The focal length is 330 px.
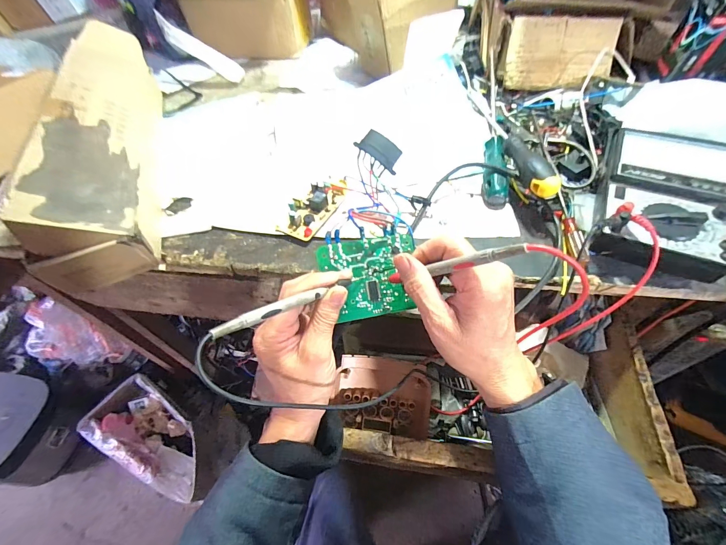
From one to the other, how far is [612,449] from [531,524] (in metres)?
0.09

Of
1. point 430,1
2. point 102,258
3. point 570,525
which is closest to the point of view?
point 570,525

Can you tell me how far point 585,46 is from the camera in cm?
44.5

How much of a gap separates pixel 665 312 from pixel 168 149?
2.219 feet

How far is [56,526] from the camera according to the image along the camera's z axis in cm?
90.0

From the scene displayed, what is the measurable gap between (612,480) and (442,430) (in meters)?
0.20

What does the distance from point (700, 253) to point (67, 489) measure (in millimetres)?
1493

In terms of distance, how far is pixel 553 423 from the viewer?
248 millimetres

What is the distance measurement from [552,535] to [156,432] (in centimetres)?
101.4

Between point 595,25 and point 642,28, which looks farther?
point 642,28

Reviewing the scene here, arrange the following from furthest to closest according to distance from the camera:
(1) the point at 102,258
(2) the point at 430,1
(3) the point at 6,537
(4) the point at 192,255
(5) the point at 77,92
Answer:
(3) the point at 6,537 → (2) the point at 430,1 → (5) the point at 77,92 → (4) the point at 192,255 → (1) the point at 102,258

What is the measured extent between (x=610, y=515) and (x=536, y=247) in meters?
0.20

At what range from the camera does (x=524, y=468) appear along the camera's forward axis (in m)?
0.25

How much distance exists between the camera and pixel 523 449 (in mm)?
250

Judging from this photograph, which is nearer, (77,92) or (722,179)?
(722,179)

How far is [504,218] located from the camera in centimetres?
38.0

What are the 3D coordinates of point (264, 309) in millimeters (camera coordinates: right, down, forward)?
(-74, 28, 246)

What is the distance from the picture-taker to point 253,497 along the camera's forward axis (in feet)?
0.88

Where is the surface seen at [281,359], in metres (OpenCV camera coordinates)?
(-0.068, 0.073, 0.274)

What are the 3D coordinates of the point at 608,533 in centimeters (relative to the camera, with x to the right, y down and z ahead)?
(17.2, 18.3, 22.8)

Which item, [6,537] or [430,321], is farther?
[6,537]

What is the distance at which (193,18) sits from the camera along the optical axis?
617mm

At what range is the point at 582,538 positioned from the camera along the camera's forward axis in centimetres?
23.0
